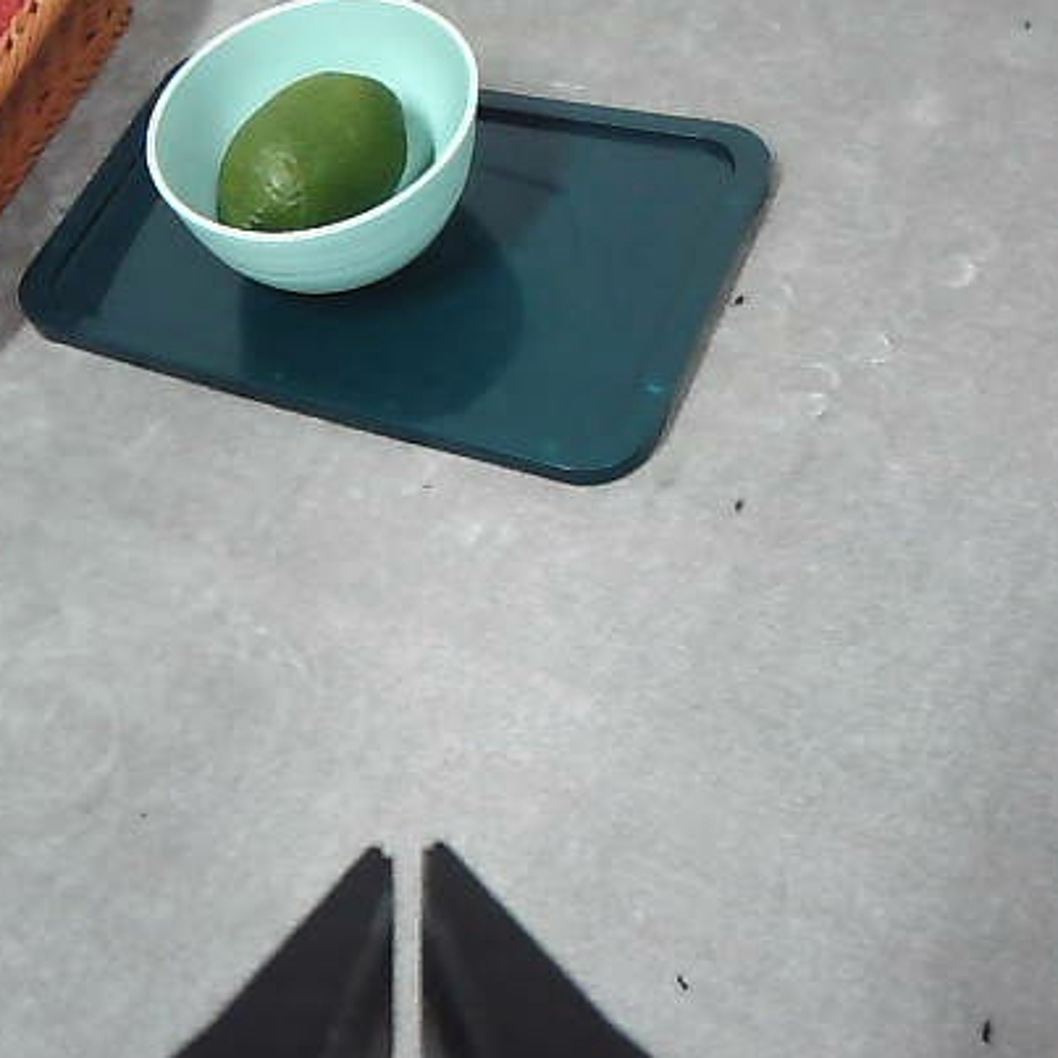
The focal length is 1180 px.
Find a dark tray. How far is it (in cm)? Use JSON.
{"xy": [592, 290], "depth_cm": 42.6}
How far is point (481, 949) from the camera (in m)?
0.097
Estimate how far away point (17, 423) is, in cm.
45.5
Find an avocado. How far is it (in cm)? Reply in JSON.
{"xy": [316, 150], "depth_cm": 41.3}
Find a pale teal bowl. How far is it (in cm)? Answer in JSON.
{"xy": [332, 237], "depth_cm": 39.0}
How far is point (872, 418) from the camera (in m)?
0.385
